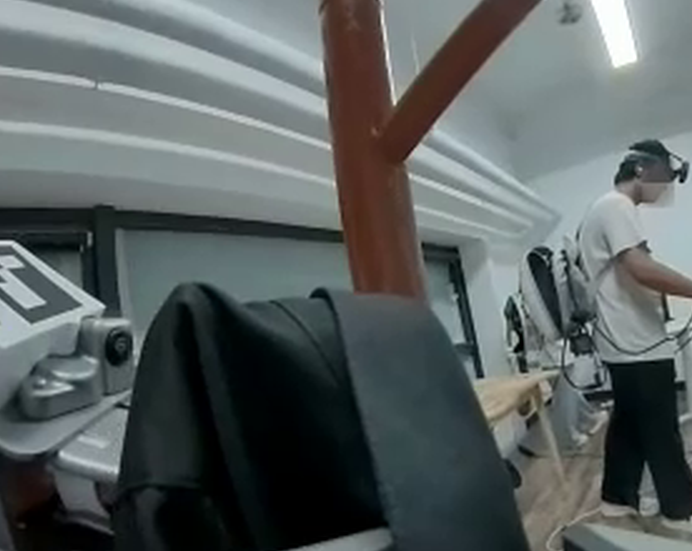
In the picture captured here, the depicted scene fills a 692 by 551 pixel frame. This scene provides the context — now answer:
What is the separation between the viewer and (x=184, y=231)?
6.281ft

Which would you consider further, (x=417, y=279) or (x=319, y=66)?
(x=319, y=66)

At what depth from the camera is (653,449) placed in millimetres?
1066

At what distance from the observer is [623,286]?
1149mm

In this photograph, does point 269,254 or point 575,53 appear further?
point 575,53

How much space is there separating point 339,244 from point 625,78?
3442mm

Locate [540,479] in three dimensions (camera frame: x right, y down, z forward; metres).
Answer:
(1.175, 1.327, 1.974)

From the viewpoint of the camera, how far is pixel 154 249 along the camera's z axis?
181.7 cm

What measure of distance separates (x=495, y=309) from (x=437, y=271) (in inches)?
24.55

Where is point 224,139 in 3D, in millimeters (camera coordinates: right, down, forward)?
(-540, -584, 1728)

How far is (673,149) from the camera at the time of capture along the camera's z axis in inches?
108.07

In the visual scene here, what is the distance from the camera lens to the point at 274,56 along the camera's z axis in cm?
131.0

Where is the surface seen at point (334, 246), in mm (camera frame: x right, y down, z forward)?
(-75, -186, 2568)

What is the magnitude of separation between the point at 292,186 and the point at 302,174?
10.1cm

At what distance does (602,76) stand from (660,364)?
11.313ft

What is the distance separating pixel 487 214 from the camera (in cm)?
319.6

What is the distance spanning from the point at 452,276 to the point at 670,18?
3.163 meters

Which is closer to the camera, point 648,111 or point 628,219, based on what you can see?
point 628,219

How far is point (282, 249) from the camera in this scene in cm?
229.3

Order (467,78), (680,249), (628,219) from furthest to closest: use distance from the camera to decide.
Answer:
(680,249) → (628,219) → (467,78)

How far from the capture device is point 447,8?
2.533 meters

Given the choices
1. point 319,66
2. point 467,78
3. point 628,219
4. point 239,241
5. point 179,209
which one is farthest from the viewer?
point 239,241

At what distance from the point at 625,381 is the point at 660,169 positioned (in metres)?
0.909
